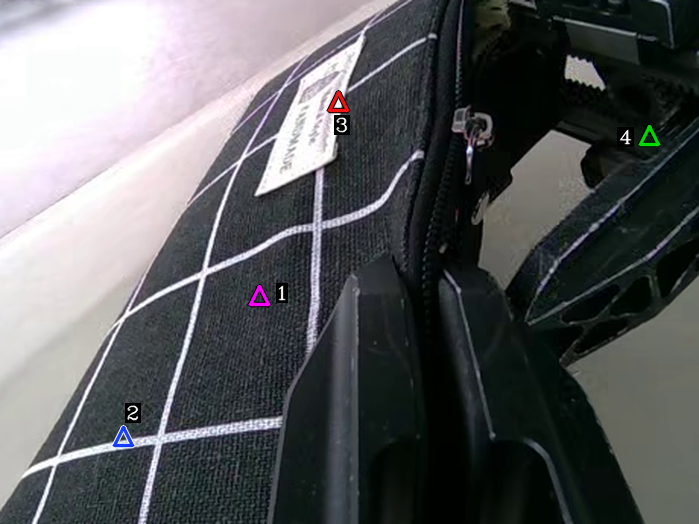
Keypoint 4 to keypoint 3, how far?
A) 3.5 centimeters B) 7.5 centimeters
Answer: B
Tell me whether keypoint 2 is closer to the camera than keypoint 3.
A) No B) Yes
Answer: B
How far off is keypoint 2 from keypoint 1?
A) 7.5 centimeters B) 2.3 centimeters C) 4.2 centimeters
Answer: C
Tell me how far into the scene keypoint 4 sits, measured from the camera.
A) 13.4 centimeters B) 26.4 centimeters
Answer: A
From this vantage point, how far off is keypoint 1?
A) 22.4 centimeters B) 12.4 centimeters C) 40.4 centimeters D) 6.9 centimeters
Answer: B
